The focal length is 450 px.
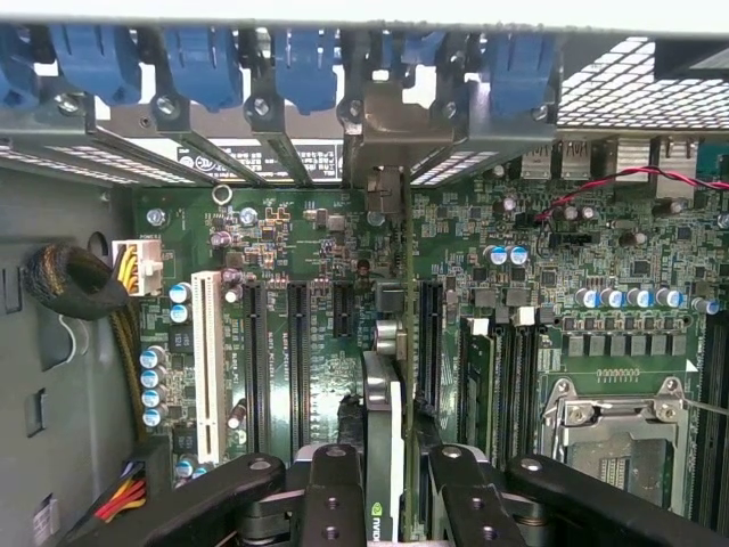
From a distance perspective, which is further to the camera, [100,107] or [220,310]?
[220,310]

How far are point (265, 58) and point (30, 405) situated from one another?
0.137 meters

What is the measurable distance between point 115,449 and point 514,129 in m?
0.206

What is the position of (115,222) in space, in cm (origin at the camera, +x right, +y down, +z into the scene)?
(-11.1, -2.5, 20.0)

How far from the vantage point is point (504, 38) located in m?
0.083

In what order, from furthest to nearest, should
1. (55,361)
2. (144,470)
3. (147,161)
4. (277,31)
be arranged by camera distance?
(144,470) → (55,361) → (147,161) → (277,31)

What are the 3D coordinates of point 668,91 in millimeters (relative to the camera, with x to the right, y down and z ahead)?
(89, -55, 129)

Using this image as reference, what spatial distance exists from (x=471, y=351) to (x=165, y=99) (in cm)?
16.0

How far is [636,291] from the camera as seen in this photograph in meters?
0.212

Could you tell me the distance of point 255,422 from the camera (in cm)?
21.3

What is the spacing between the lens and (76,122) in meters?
0.094

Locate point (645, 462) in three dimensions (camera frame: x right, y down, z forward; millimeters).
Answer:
(142, 93, 224)

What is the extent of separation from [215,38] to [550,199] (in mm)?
174

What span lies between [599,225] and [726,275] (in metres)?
0.070

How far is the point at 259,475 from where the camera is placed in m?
0.093

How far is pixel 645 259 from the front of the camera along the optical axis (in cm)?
21.6

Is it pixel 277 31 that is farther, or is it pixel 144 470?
pixel 144 470

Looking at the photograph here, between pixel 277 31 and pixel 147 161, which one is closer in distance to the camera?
pixel 277 31

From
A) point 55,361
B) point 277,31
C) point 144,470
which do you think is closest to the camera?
point 277,31

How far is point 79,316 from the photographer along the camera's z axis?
0.149 metres

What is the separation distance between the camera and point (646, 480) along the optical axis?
8.85 inches

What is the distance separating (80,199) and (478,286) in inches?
6.84

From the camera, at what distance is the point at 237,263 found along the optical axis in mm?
205
